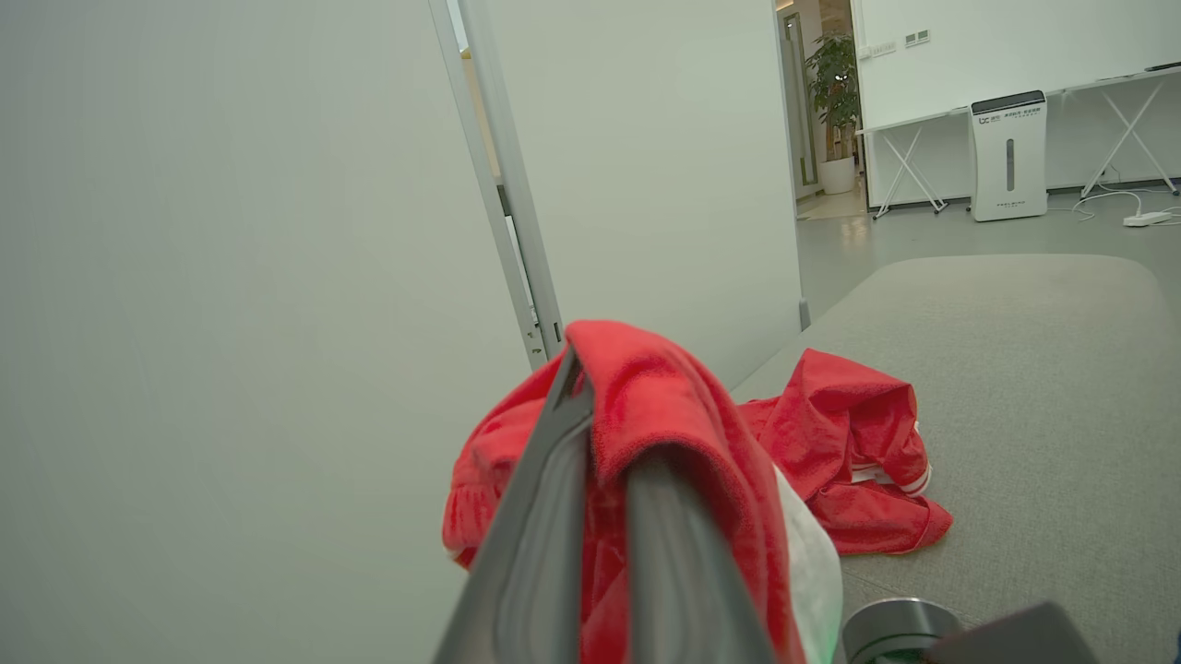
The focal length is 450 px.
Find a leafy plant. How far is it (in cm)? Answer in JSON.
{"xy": [834, 58], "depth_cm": 423.5}
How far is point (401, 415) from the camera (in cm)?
61.0
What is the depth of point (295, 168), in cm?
51.4
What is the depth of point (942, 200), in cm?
341.7
